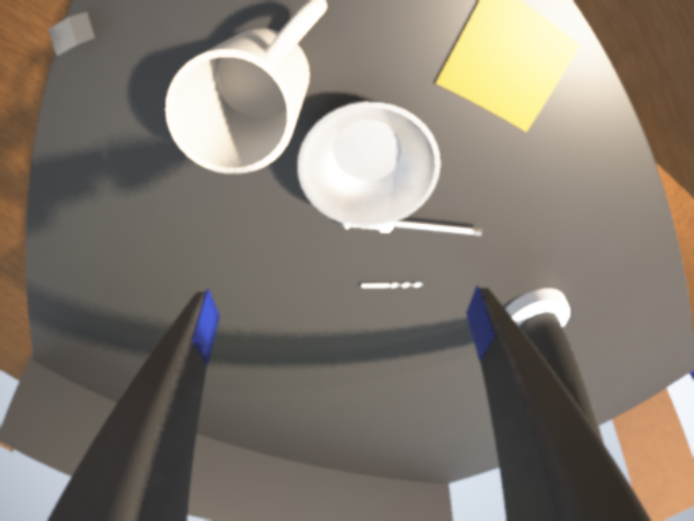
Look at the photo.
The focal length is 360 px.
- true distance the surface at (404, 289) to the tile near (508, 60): 0.241 meters
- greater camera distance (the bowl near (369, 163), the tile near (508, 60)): the bowl
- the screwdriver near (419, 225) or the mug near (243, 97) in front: the mug
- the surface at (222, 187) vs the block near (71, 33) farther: the surface at (222, 187)
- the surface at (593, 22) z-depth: 0.674 meters
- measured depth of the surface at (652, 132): 0.838 meters
